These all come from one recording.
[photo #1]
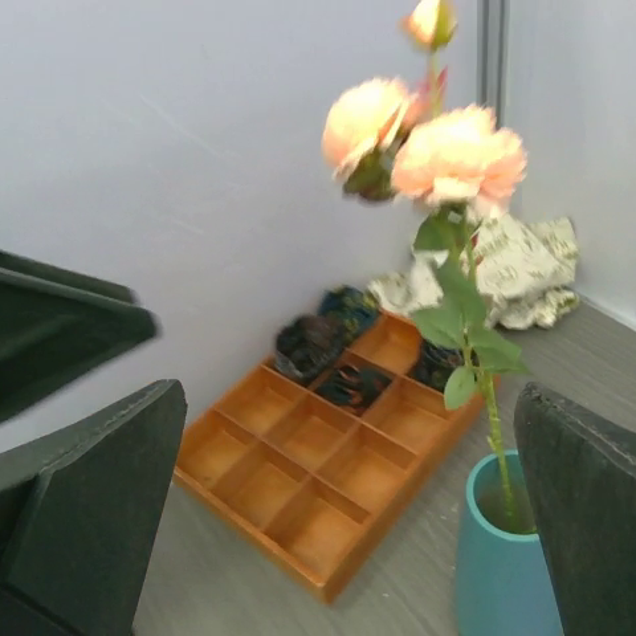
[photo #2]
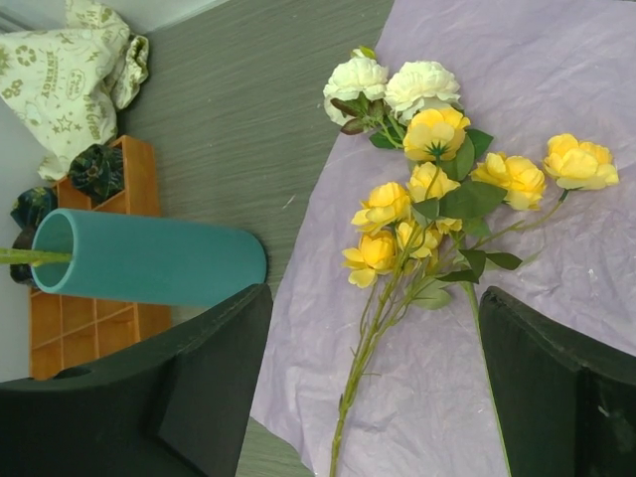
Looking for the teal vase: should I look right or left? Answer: left
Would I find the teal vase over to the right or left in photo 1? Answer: right
